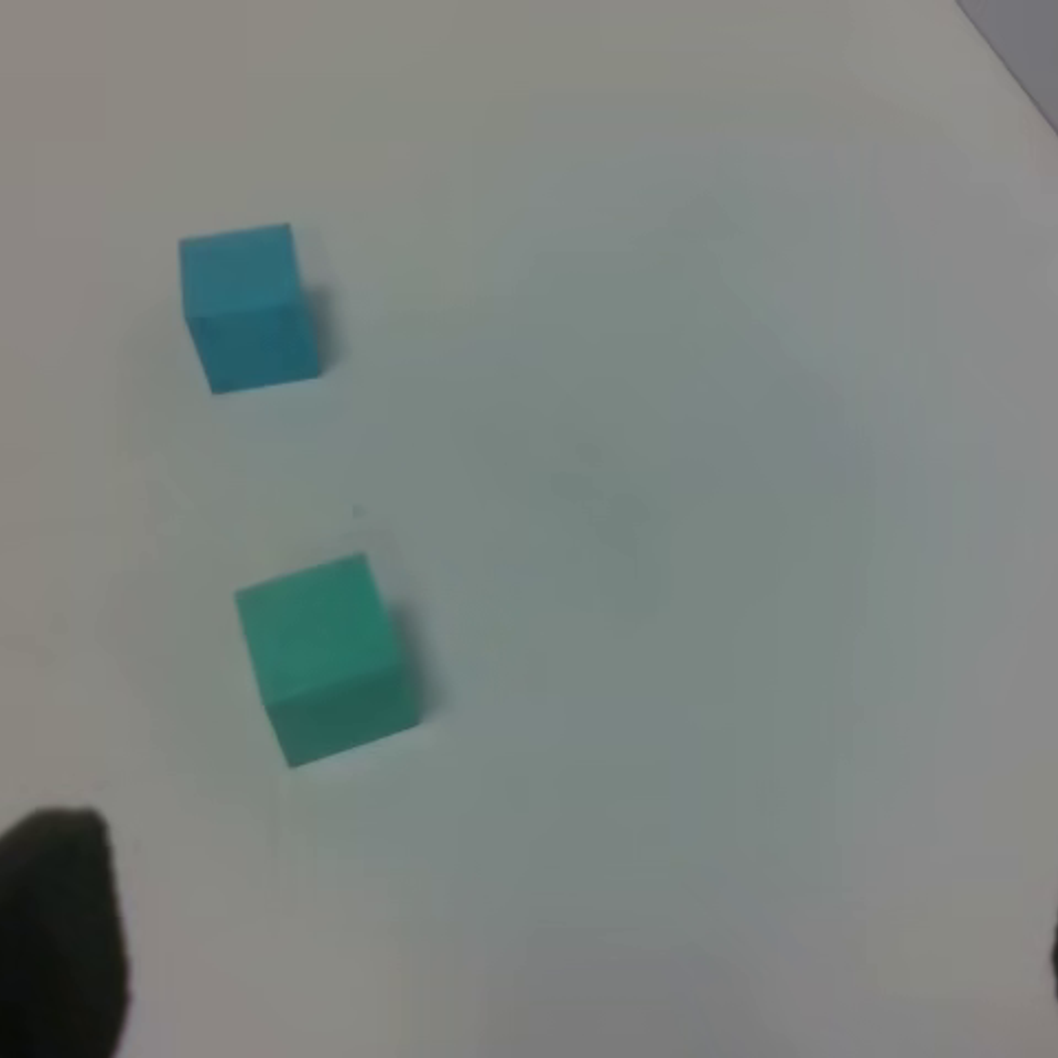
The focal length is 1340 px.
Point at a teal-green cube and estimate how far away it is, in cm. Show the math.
Location: (327, 657)
Edge pixels: (303, 572), (358, 744)
Size in the image = sqrt((358 - 303)^2 + (744 - 572)^2) = 181 px
Actual size: about 5.0 cm
Distance from the camera = focal length * actual size / size in the image = 1340 * 5.0 / 181 = 37.0 cm
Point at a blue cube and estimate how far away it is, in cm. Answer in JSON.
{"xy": [247, 305], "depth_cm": 43.2}
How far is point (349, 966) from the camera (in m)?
0.339
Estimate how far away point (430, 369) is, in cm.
46.8
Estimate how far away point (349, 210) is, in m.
0.522
